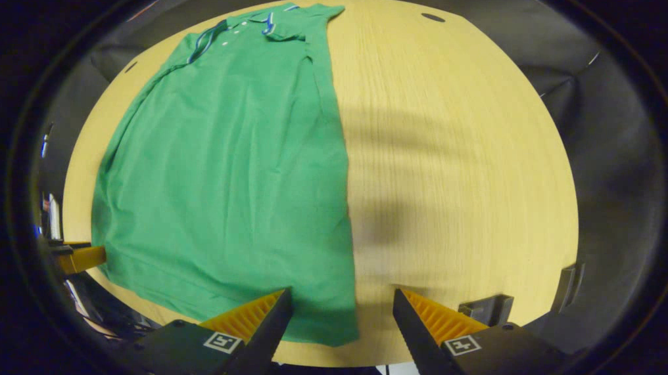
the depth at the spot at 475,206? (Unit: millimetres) about 154 mm
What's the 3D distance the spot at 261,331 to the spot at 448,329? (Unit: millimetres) about 96 mm
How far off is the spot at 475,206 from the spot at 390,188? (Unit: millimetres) about 82 mm
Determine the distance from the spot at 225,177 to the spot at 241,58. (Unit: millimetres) about 190 mm
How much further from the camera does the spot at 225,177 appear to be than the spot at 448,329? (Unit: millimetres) about 88 mm
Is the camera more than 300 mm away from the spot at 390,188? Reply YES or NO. NO
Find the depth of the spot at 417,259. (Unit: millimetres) about 144 mm
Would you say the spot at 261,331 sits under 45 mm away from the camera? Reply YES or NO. NO
